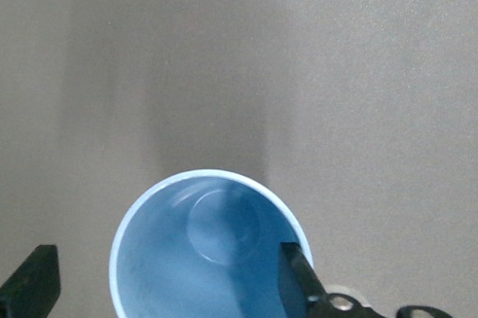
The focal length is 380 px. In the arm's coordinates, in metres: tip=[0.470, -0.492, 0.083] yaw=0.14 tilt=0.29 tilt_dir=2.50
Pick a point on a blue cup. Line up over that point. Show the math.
Blue cup: at (194, 263)
Spot straight below the gripper: (204, 235)
Gap right in the picture ≈ -0.005 m
Gap up in the picture ≈ -0.014 m
Picture right, in the arm's axes = (cos(yaw), sin(yaw)) = (cos(0.14), sin(0.14)) = (0.990, 0.140)
Picture up, in the arm's axes = (-sin(yaw), cos(yaw)) = (-0.140, 0.990)
Move = gap right × picture right + gap up × picture up = -0.005 × (0.990, 0.140) + (-0.014) × (-0.140, 0.990) = (-0.003, -0.015) m
New position = tip + move = (0.470, -0.492) + (-0.003, -0.015) = (0.467, -0.507) m
Distance to move = √((-0.003)² + (-0.015)²) = 0.015 m
Lined up before the move (within 0.02 m)? 0.015 < 0.02, so yes
